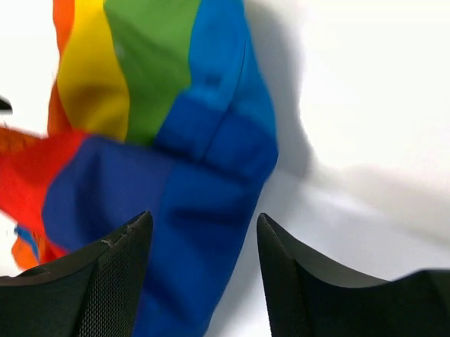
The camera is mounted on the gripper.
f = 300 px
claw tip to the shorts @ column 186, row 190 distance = 1in
